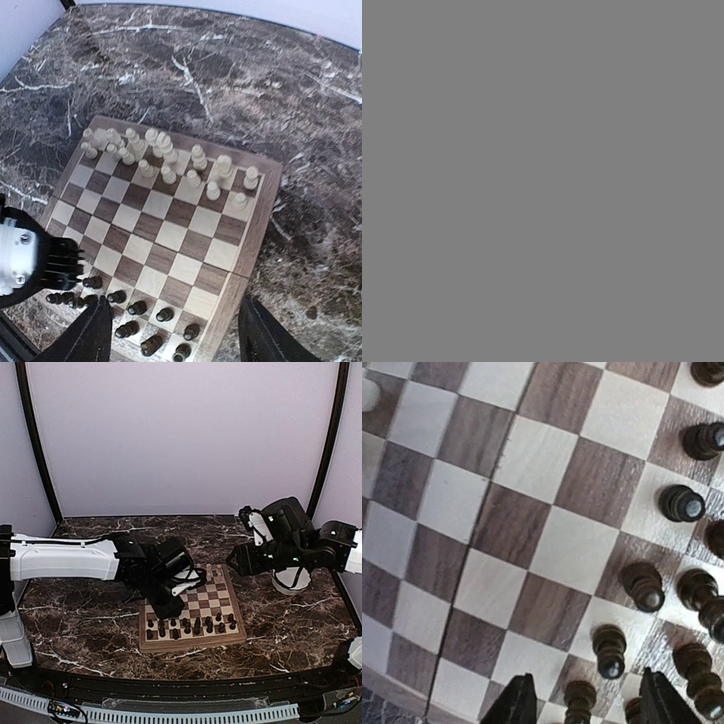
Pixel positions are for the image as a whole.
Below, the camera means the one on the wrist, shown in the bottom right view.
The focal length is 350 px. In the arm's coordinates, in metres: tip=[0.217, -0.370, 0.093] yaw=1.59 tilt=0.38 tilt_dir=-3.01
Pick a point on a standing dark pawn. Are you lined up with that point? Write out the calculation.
Standing dark pawn: pixel (581, 705)
Spot straight below the gripper: (593, 623)
Offset right in the picture: about -0.006 m
Offset up in the picture: about -0.036 m
Picture right, in the arm's axes = (cos(yaw), sin(yaw)) = (cos(1.59), sin(1.59)) = (-0.019, 1.000)
Picture up, in the arm's axes = (-sin(yaw), cos(yaw)) = (-1.000, -0.019)
Move = offset right * picture right + offset up * picture up = -0.006 * (-0.019, 1.000) + (-0.036) * (-1.000, -0.019) = (0.036, -0.005) m
New position = tip + move = (0.217, -0.370) + (0.036, -0.005) = (0.253, -0.375) m
Distance to move = sqrt(0.036^2 + (-0.005)^2) = 0.036 m
Lined up (within 0.02 m)? 0.036 >= 0.02, so no
